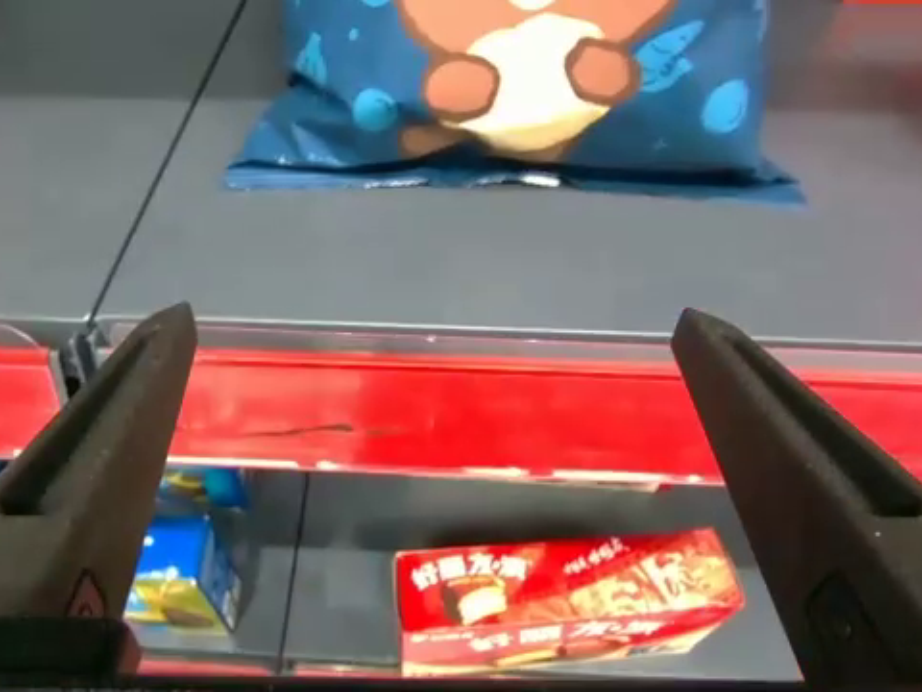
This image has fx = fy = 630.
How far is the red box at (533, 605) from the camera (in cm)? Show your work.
Actual size ≈ 24.8 cm
Edges: (399, 615), (740, 590)
Apparent size = sqrt((740 - 399)^2 + (615 - 590)^2) = 342 px
Distance from the camera = focal length * actual size / apparent size = 630 * 24.8 / 342 = 45.7 cm
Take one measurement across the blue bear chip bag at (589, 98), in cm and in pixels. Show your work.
Actual size ≈ 17.1 cm
Edges: (279, 98), (761, 98)
Apparent size = 761 - 279 = 482 px
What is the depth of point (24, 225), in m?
0.232
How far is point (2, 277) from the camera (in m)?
0.215
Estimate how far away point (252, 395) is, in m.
0.200
